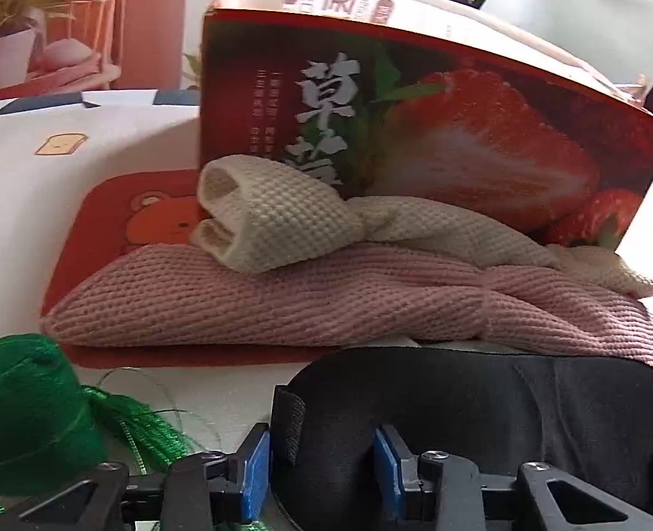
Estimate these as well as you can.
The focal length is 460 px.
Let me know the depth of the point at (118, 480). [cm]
Close to 8 cm.
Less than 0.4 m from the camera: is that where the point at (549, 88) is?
Yes
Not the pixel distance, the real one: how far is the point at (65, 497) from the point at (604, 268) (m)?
Around 0.27 m, point to point.
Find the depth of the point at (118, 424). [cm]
14 cm.
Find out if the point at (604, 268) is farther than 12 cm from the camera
Yes
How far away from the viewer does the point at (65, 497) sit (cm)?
Approximately 7 cm.
